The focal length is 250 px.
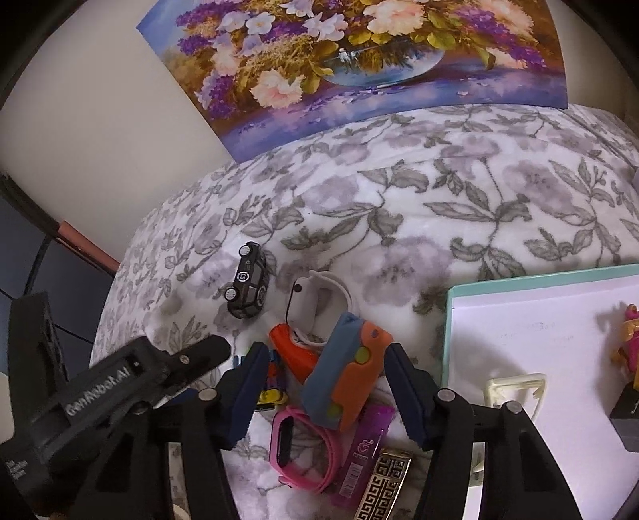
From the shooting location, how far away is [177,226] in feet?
1.371

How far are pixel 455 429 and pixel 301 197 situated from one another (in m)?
0.239

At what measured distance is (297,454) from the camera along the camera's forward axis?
14.7 centimetres

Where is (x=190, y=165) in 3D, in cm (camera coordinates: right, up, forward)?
(-32.1, 28.1, 47.9)

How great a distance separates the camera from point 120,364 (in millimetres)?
70

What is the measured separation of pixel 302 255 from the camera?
0.227 metres

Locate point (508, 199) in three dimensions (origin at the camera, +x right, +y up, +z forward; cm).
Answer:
(15.7, 6.9, 15.6)

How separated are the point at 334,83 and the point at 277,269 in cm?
27.0

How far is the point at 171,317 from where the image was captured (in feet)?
0.952

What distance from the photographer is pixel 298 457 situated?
0.477ft

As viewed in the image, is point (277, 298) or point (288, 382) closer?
point (288, 382)

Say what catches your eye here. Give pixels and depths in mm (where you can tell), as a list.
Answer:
- blue-and-orange toy (343, 376): 132 mm
- dark block (627, 419)
- pink figurine (630, 343)
- black toy car (248, 280): 208 mm
- floral blanket (419, 208): 192 mm
- teal-rimmed tray (449, 320): 120 mm

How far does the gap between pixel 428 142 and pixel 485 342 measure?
0.706ft

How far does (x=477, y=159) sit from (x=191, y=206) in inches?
19.29

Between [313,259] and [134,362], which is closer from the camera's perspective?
[134,362]

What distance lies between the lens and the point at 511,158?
16.8cm

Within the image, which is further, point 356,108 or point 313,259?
point 356,108

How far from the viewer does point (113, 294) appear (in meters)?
0.501
